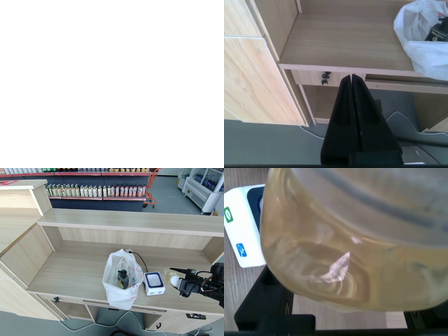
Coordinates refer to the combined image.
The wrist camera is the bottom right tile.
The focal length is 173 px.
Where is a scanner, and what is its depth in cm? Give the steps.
Location: (237, 231)
Edges: (239, 187), (240, 266)
Size in pixels = sqrt((240 - 239)^2 + (266 - 187)^2) = 79 px
True size ≈ 9.8 cm
Distance from the camera = focal length * true size / size in pixels = 173 * 9.8 / 79 = 21.5 cm
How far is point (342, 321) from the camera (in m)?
0.376
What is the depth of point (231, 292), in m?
0.219
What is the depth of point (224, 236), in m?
0.218
